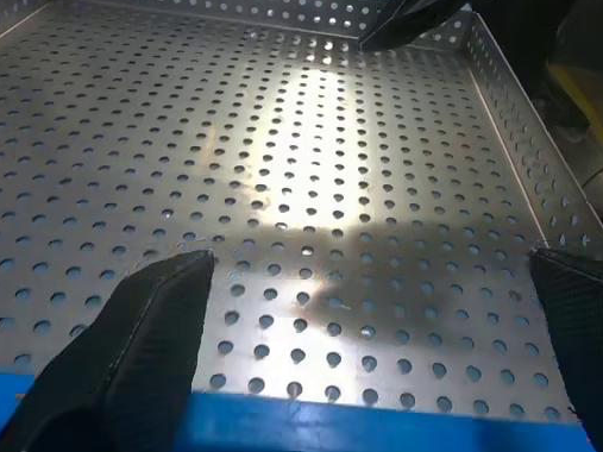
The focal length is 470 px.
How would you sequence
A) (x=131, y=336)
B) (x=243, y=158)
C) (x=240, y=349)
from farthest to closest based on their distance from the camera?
(x=243, y=158) → (x=240, y=349) → (x=131, y=336)

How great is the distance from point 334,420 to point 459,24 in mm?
434

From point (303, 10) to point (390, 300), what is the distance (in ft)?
1.102

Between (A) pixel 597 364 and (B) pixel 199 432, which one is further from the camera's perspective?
(B) pixel 199 432

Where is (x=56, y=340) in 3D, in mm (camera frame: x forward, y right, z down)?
(196, -101, 48)

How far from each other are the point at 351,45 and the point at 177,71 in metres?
0.166

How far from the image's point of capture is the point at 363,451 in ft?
0.374

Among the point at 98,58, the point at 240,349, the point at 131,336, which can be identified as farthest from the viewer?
the point at 98,58

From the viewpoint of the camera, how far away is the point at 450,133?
34.0 cm

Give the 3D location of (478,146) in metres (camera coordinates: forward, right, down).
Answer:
(0.331, 0.128, -0.057)

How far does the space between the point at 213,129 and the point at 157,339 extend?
0.262 metres

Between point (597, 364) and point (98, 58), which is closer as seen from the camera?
point (597, 364)

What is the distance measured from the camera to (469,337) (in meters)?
0.210

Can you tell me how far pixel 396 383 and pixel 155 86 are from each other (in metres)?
0.281

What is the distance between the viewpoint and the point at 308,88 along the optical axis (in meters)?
0.371

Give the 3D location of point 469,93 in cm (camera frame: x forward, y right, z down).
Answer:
(39.3, 14.4, -11.4)

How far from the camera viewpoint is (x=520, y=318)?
0.723 ft

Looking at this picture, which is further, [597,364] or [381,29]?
[381,29]

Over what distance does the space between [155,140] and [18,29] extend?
215 millimetres

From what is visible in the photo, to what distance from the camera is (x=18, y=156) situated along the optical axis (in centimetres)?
28.3

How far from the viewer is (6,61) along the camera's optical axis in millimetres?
365

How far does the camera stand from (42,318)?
20.3cm

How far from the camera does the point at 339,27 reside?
0.453 metres
